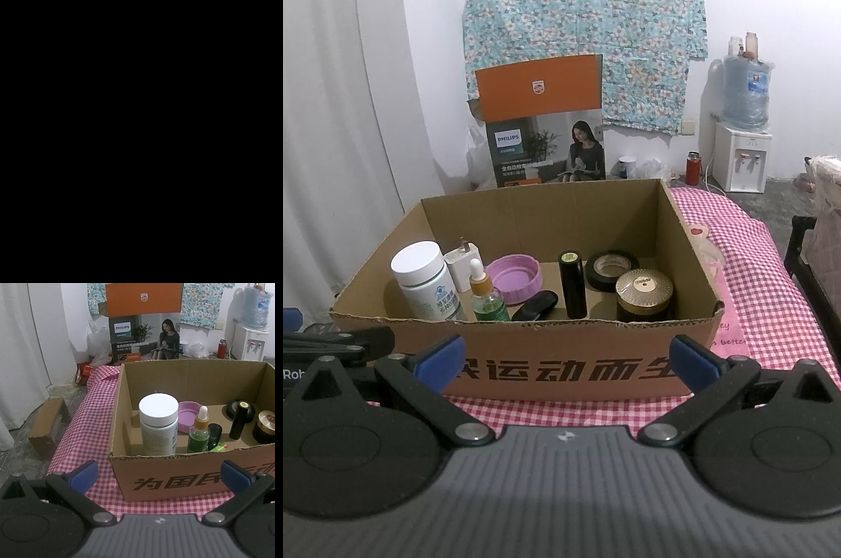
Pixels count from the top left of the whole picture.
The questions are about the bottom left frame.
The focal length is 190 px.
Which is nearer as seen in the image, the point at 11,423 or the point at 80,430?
the point at 80,430

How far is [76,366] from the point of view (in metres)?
1.449

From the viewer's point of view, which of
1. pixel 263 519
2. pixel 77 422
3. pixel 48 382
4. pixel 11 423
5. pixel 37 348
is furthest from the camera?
pixel 48 382

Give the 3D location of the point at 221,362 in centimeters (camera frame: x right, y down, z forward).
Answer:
(17.6, -12.3, 36.2)

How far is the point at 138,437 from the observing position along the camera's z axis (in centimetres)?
35.4

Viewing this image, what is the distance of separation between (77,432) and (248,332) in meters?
1.741

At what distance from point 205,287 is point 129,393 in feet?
5.564

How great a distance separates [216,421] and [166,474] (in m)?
0.223

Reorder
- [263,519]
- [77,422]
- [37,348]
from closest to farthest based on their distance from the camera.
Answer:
1. [263,519]
2. [77,422]
3. [37,348]

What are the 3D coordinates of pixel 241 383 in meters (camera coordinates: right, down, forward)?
(0.235, -0.085, 0.381)

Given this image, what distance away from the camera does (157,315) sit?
1.036m

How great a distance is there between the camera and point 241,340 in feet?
5.011

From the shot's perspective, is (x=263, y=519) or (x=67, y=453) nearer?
(x=263, y=519)

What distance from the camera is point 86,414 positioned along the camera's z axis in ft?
1.385

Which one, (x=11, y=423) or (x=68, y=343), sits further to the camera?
(x=68, y=343)

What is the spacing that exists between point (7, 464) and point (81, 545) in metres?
1.155

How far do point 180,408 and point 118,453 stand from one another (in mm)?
208

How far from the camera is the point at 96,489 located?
0.907 feet

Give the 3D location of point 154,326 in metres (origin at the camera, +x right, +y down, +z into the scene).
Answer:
(0.098, -0.587, 1.087)

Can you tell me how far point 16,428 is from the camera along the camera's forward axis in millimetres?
1107

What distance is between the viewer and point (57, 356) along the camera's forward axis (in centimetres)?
138.7

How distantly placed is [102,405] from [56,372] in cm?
125.2

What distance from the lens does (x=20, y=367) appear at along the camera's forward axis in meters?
1.125
